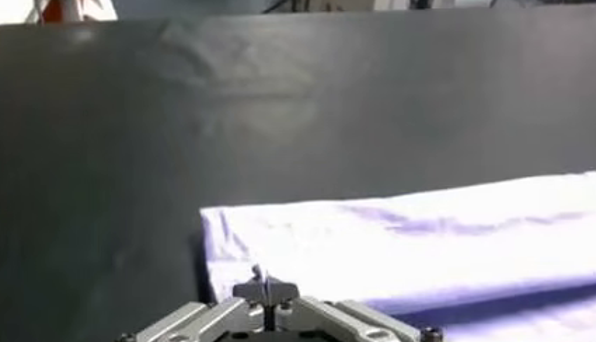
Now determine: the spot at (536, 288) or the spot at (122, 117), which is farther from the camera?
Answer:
the spot at (122, 117)
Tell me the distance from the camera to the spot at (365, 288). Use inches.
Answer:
10.6 in
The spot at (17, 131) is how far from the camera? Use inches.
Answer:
14.2 in
